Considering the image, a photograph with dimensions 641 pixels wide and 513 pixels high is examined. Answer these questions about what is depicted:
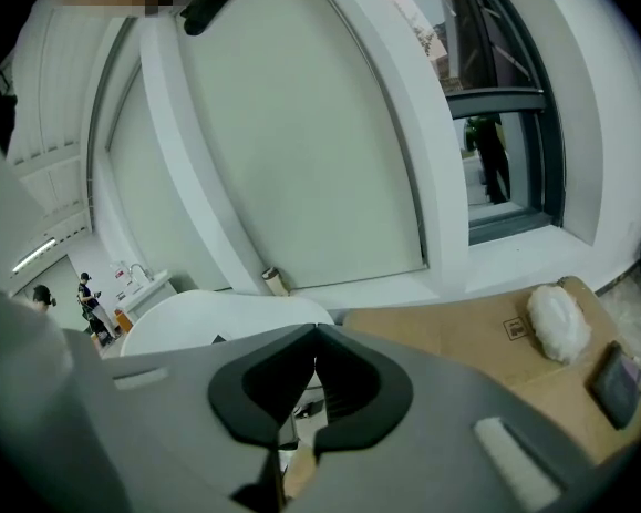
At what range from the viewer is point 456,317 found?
338 millimetres

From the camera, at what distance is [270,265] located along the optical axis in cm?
90.5

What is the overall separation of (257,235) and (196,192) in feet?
1.198

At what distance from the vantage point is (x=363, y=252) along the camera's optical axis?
72.4 cm

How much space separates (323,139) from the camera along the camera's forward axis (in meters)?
0.534

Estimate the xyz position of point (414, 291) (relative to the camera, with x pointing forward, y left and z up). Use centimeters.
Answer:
(61.6, -37.7, -14.5)

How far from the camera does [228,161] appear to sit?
0.659 metres

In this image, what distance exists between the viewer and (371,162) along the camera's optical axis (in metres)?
0.538

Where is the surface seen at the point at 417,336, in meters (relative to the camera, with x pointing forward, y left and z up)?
(0.352, -0.234, -0.195)

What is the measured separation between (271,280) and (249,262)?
15.0cm

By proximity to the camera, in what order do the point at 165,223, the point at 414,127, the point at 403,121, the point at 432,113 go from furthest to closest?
the point at 165,223, the point at 403,121, the point at 414,127, the point at 432,113

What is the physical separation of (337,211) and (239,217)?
0.502 meters

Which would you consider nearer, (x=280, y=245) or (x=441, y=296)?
(x=441, y=296)

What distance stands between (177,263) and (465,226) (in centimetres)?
196.6

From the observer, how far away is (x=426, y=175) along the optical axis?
394 millimetres

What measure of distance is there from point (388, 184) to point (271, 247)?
0.618 m

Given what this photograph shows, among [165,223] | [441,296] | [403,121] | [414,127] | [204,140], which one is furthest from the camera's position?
[165,223]

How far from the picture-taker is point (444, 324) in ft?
1.120

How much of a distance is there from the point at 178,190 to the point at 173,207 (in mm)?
436

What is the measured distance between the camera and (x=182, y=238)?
3.508 ft

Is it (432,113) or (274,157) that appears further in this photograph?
(274,157)

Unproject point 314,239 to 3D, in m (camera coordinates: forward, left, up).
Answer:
(0.755, 0.025, 0.076)

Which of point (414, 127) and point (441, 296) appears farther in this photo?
point (441, 296)
